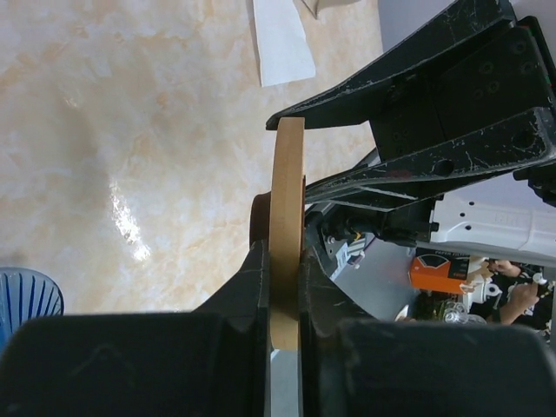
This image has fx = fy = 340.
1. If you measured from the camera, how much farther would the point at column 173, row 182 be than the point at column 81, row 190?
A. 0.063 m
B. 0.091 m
A.
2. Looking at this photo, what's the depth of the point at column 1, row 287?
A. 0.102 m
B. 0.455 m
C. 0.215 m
C.
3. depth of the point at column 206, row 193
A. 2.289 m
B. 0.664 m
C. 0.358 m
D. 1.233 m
C.
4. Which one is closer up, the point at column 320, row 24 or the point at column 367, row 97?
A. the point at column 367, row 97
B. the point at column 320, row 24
A.
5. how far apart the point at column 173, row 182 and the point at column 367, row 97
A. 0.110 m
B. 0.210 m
B.
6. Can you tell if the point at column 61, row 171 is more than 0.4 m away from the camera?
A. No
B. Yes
A.
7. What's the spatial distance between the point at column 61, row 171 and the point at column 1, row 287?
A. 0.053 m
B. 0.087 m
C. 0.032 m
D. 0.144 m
B.
